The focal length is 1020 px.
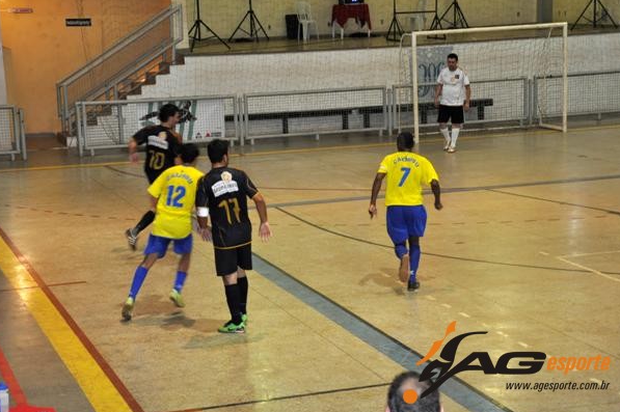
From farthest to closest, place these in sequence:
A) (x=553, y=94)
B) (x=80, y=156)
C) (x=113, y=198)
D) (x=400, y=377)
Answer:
(x=553, y=94), (x=80, y=156), (x=113, y=198), (x=400, y=377)

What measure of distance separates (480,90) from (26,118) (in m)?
12.3

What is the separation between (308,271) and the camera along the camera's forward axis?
470 inches

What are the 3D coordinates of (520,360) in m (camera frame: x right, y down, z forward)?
(1.81, 1.33, 8.73)

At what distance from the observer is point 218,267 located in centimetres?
951

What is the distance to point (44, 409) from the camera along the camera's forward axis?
7459 mm

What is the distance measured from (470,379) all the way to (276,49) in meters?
19.1

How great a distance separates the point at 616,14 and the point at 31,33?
17.0 meters

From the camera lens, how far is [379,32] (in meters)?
31.6

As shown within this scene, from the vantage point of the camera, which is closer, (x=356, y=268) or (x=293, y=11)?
(x=356, y=268)

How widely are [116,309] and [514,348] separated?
4119 mm

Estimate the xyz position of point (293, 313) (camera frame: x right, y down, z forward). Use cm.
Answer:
(-17, 108, 1025)

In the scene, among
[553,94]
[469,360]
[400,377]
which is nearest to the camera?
[400,377]

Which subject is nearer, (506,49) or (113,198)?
(113,198)

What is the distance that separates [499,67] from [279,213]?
13215mm

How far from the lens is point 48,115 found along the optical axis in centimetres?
2838

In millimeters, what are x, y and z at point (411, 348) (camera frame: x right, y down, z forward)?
(907, 1268, 9084)

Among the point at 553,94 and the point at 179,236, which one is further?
the point at 553,94

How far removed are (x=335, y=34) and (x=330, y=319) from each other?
22.1 metres

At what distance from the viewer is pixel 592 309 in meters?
10.0

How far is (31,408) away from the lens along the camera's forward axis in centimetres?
741

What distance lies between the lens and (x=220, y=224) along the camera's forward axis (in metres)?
9.47

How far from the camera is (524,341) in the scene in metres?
9.13
